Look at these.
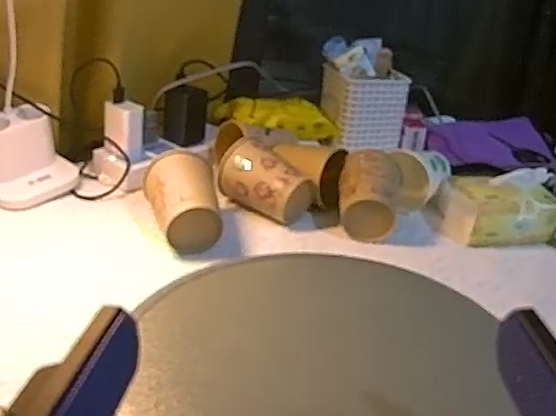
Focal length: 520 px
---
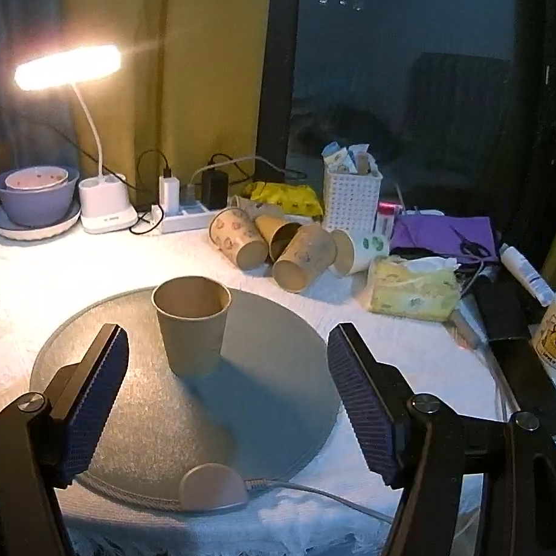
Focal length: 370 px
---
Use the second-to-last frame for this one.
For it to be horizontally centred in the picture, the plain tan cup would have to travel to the right.
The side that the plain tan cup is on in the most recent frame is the left.
